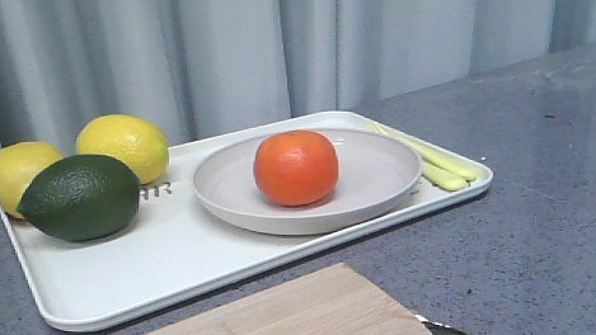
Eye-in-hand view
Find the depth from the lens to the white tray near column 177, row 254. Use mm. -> The camera is 466 mm from the white tray near column 177, row 254.
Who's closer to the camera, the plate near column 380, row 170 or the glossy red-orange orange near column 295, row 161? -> The nearer one is the glossy red-orange orange.
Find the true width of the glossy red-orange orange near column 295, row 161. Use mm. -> Probably around 67 mm.
